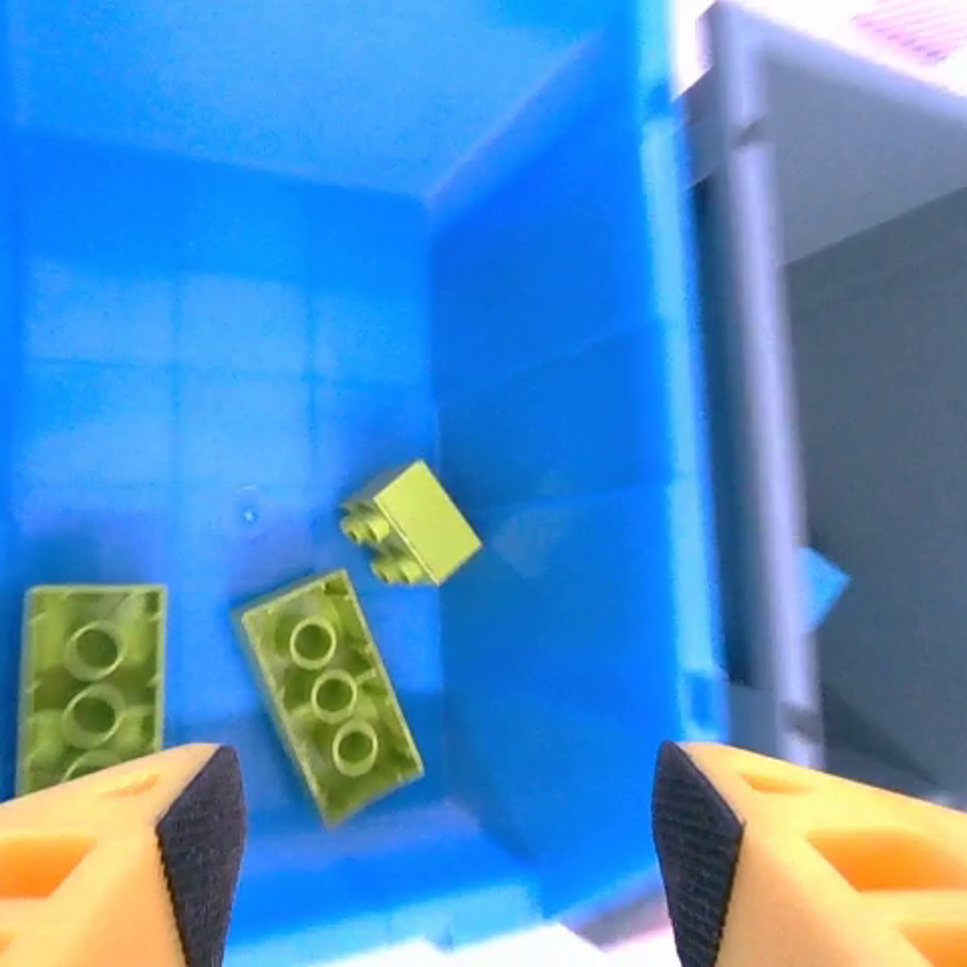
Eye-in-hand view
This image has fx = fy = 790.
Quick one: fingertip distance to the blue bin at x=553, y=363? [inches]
5.5
